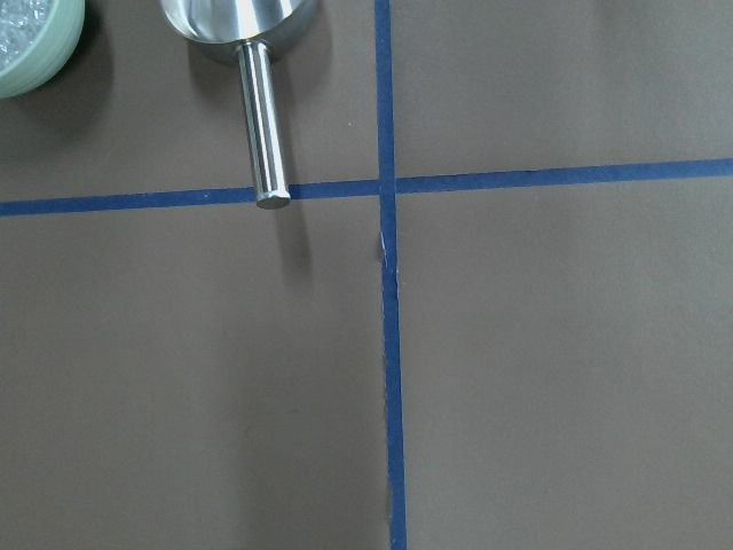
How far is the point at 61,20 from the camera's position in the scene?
0.31 m

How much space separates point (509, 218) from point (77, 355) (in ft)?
0.96

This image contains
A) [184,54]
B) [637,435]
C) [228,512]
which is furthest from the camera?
[184,54]

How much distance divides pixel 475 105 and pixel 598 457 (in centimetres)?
22.3

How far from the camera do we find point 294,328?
33.3 centimetres

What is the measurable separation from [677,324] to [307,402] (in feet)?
0.74

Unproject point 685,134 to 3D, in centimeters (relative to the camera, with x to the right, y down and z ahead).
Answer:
(18.9, -8.2, 31.4)

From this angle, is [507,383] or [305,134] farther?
[305,134]

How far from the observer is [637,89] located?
1.047 ft

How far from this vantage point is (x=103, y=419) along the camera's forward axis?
343 millimetres

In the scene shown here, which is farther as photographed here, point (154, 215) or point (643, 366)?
point (154, 215)

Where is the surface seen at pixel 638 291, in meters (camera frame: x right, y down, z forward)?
(0.159, 0.011, 0.311)

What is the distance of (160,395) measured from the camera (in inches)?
13.39

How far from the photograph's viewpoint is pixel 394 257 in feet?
1.08

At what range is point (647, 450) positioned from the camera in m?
0.30

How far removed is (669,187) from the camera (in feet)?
1.03

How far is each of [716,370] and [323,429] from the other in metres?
0.23

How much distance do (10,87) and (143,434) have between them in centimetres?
23.0

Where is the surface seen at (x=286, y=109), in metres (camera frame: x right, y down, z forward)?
(-0.052, -0.106, 0.343)

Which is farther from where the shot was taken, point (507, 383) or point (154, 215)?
point (154, 215)

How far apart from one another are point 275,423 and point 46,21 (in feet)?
0.89

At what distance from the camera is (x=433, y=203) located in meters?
0.33

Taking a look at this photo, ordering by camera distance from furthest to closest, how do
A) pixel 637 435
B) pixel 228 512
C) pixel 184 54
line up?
1. pixel 184 54
2. pixel 228 512
3. pixel 637 435
